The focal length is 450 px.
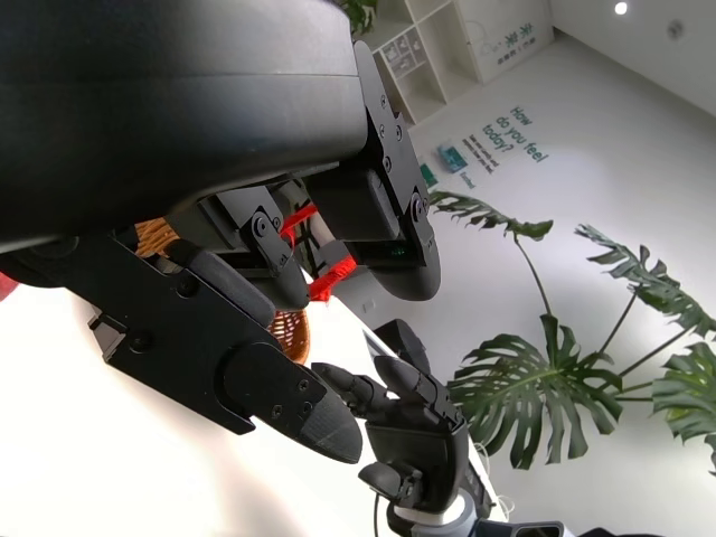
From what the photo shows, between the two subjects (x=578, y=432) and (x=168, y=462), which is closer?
(x=168, y=462)

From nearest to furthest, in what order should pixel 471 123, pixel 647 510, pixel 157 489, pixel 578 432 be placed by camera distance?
pixel 157 489 → pixel 578 432 → pixel 647 510 → pixel 471 123

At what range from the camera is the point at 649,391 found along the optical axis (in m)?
2.024

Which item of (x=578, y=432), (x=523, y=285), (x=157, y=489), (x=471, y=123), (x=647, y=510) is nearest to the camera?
(x=157, y=489)

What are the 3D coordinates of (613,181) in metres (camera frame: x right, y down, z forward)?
(1.562, -0.544, 2.755)

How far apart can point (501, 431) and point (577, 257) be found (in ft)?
5.140

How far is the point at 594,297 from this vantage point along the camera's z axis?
2468 mm

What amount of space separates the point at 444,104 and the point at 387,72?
0.603 meters

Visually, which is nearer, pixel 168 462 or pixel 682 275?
pixel 168 462

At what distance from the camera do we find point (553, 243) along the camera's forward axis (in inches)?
108.69

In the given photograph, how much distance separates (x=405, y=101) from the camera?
3914 millimetres

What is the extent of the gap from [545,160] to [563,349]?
6.328 feet

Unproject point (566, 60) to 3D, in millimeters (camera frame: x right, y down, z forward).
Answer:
(1593, -1636, 3458)

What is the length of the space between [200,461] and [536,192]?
3.038 meters

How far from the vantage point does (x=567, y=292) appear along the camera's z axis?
2.558m

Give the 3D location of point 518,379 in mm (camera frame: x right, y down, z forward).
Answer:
(543, 392, 1555)

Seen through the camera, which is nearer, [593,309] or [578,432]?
[578,432]

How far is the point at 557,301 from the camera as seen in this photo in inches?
100.71

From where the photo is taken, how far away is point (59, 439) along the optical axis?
257 mm

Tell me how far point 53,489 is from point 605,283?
2.703 meters

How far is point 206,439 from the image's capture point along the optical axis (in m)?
0.361

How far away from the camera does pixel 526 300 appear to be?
266.6cm

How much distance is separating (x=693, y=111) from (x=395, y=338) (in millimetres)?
2312
